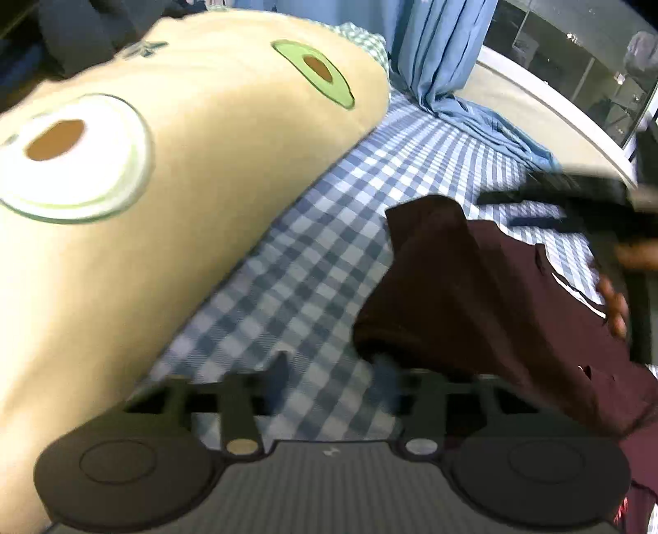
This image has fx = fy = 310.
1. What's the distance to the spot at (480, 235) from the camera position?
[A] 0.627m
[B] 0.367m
[B] 0.367m
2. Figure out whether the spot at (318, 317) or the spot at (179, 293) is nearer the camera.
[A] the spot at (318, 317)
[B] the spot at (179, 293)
[B] the spot at (179, 293)
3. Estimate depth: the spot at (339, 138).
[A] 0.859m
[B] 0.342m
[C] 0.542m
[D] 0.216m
[B] 0.342m
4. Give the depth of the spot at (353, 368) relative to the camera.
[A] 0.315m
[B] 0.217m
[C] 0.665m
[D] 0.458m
[B] 0.217m
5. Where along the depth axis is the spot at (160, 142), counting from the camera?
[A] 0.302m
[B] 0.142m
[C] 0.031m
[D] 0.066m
[B] 0.142m
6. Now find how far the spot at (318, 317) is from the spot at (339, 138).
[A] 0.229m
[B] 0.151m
[A] 0.229m
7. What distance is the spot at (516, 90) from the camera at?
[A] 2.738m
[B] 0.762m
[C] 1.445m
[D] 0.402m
[B] 0.762m
